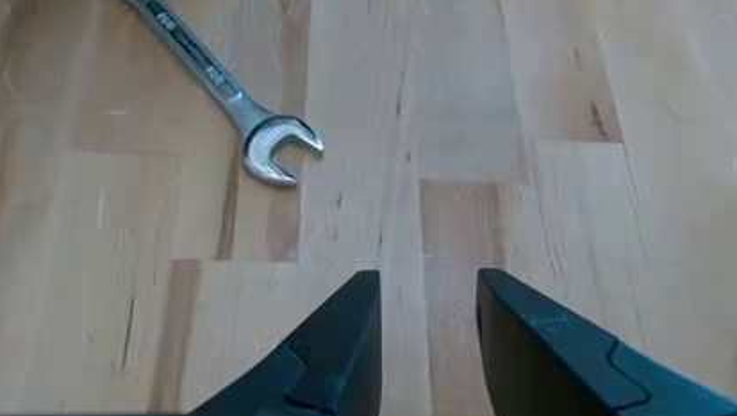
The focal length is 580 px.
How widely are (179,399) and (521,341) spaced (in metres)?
0.13

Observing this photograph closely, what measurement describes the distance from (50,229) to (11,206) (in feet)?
0.06

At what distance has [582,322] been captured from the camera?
3.17 inches

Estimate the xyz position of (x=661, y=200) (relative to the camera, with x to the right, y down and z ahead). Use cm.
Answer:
(11.6, -0.3, 22.6)

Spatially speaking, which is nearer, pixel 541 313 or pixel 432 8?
pixel 541 313

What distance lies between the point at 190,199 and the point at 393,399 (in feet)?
0.33

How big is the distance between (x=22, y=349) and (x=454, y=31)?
0.671 ft

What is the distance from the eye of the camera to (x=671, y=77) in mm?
255

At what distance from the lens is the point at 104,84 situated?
22.7cm

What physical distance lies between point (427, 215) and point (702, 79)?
0.487ft

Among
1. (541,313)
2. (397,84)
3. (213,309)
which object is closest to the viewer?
(541,313)

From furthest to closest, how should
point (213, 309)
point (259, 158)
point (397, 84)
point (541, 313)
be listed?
1. point (397, 84)
2. point (259, 158)
3. point (213, 309)
4. point (541, 313)

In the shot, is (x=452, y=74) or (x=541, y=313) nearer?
(x=541, y=313)

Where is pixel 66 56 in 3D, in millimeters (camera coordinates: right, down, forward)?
(-121, -61, 231)

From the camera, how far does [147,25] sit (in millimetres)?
242

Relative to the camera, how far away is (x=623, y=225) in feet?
0.72

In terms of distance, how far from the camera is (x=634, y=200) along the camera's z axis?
0.22 metres

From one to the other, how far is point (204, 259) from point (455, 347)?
90mm

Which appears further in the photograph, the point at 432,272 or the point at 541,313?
the point at 432,272

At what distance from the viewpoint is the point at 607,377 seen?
6.5cm

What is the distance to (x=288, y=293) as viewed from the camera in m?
0.20

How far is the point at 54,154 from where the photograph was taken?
0.21 meters

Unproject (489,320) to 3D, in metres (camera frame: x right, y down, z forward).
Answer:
(0.020, 0.019, 0.096)
